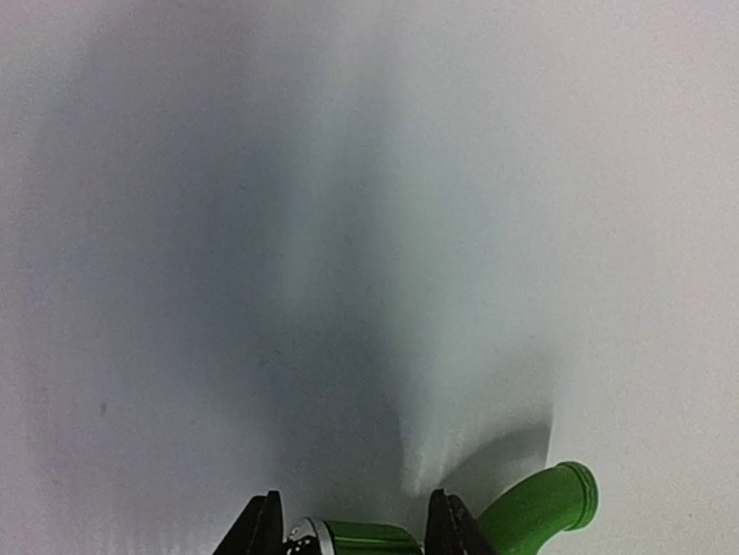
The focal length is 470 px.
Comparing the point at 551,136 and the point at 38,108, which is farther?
the point at 551,136

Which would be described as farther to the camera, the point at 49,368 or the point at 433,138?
the point at 433,138

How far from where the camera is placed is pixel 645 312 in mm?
141

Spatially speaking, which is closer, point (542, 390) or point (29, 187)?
point (29, 187)

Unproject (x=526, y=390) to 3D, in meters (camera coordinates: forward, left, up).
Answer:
(0.128, -0.046, -0.033)

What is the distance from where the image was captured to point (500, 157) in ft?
0.414

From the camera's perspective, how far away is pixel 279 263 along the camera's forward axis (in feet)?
0.360

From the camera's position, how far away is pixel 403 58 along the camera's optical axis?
11.9cm

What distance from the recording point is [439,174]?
12.1 cm

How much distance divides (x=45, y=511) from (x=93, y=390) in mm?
40

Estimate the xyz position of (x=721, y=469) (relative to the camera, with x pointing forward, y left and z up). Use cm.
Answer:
(15.8, -16.2, -8.8)

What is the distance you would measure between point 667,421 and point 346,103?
15.8 centimetres

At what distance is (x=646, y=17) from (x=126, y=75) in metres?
0.192

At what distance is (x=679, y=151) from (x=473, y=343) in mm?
117

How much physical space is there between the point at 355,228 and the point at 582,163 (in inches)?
3.06

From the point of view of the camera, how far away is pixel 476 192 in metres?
0.124

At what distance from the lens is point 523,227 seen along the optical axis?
12.8cm

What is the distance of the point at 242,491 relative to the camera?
106mm

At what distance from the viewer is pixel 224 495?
0.105m

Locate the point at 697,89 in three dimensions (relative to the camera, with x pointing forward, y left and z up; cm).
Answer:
(15.5, -14.2, 8.1)

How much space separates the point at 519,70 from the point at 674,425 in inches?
5.55
